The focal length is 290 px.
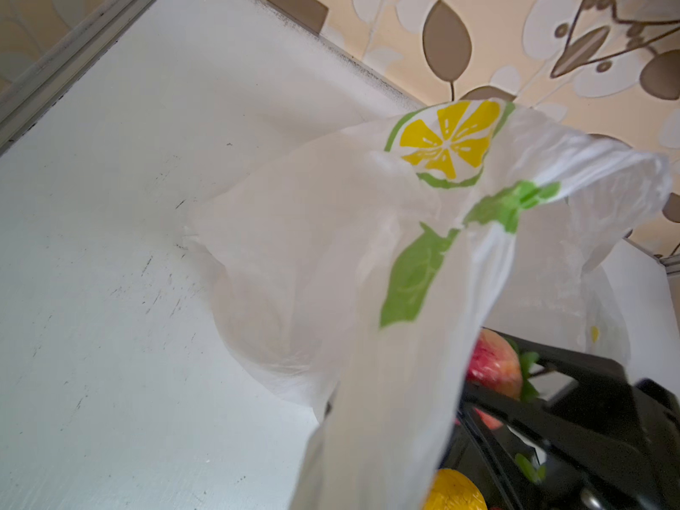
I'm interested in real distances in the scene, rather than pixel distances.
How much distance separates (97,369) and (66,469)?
2.62 inches

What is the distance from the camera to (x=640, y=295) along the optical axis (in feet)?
1.90

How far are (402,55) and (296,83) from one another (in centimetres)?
19.7

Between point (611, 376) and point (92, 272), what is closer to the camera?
point (611, 376)

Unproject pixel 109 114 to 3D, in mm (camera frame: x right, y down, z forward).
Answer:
(-247, -141, 314)

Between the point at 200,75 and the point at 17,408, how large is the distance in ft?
1.18

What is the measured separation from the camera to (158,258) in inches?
11.33

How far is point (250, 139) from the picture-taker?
365 millimetres

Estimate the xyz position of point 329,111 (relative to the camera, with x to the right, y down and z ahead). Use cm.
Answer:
(-1.5, -19.9, 42.3)

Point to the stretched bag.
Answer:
(383, 353)

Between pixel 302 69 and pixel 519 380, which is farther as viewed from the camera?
pixel 302 69

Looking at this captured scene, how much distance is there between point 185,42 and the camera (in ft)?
1.23

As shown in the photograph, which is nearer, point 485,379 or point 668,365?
point 485,379

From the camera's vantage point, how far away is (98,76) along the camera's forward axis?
0.32 metres

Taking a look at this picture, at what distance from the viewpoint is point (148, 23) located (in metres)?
0.36

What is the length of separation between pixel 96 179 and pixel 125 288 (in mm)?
110

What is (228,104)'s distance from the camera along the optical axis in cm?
36.8

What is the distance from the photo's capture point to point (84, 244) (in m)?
0.27
